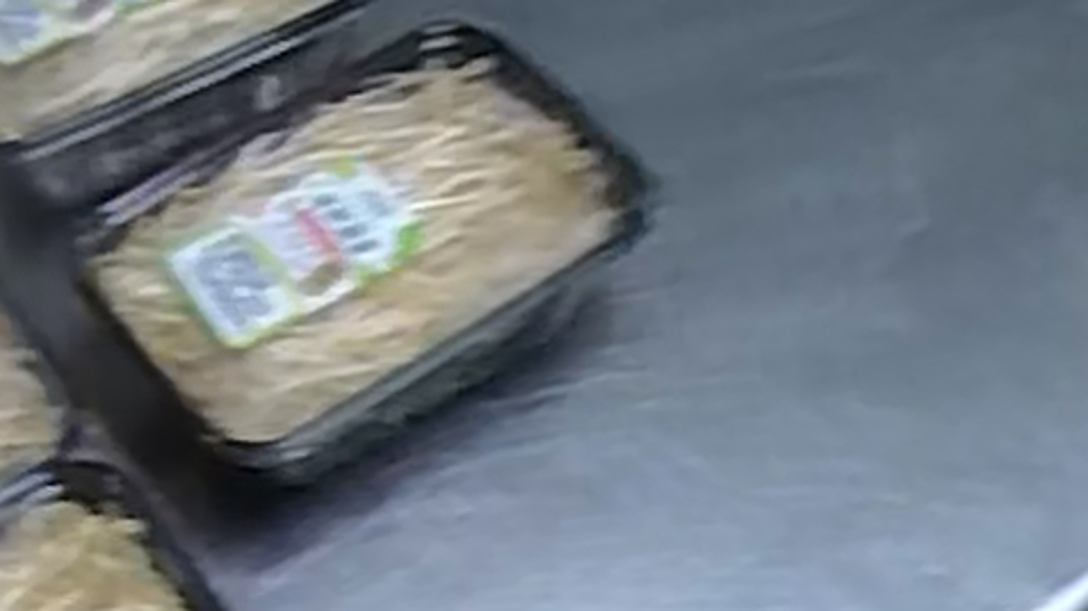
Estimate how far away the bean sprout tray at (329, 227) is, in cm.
63.4
